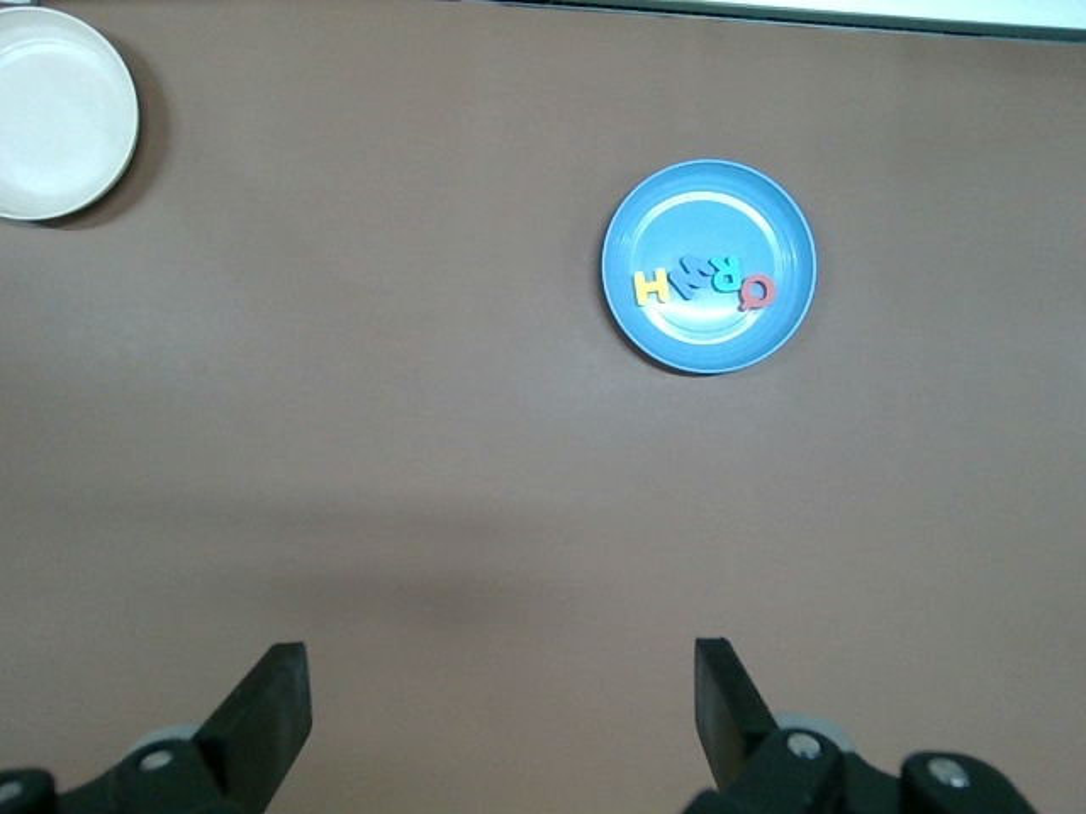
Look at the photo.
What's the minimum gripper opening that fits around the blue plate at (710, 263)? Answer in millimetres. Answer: 196 millimetres
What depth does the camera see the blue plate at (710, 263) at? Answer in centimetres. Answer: 61.8 centimetres
